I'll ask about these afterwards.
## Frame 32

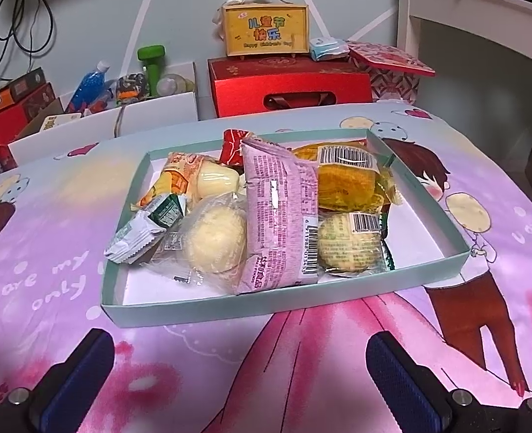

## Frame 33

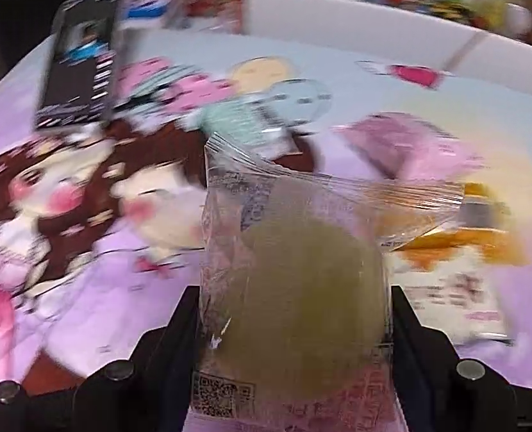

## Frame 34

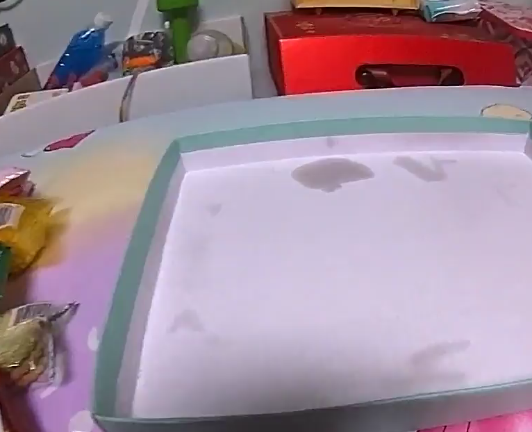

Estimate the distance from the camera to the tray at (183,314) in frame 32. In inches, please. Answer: The tray at (183,314) in frame 32 sits about 7.9 inches away.
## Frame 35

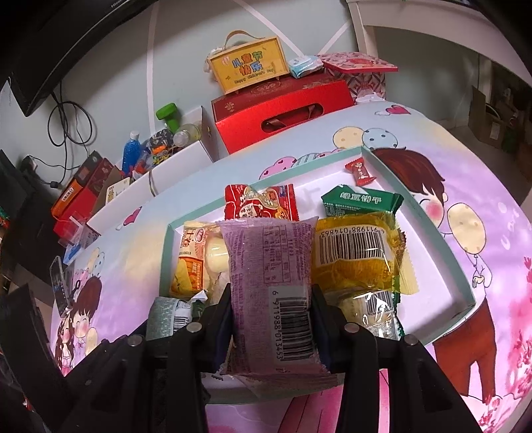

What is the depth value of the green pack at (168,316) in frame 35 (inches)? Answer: The green pack at (168,316) in frame 35 sits about 5.6 inches away.
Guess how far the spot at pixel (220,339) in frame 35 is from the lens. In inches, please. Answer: Estimated at 3.0 inches.
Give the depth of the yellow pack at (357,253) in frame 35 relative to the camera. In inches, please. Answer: Around 4.6 inches.
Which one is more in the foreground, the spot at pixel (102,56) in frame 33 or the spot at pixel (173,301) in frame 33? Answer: The spot at pixel (173,301) in frame 33 is closer to the camera.
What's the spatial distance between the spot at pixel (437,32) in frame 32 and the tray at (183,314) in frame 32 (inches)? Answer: Close to 43.5 inches.
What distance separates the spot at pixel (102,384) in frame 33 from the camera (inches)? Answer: It's about 2.7 inches away.
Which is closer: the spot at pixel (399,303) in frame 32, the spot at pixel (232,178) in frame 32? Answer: The spot at pixel (399,303) in frame 32 is the nearer one.
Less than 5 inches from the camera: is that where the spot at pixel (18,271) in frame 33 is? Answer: no
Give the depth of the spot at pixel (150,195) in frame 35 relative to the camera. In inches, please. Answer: It's roughly 16.3 inches from the lens.
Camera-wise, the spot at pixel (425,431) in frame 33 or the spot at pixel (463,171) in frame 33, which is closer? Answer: That would be the spot at pixel (425,431) in frame 33.
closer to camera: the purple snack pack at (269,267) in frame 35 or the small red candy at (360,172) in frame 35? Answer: The purple snack pack is nearer.
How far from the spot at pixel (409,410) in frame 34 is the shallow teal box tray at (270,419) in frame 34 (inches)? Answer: It's about 2.0 inches.
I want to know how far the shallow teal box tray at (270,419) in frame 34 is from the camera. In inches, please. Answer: The shallow teal box tray at (270,419) in frame 34 sits about 5.3 inches away.
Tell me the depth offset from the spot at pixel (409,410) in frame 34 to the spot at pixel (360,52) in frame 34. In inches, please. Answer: Just about 14.6 inches.
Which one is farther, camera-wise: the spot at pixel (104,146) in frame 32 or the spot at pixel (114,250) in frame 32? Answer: The farther one is the spot at pixel (104,146) in frame 32.
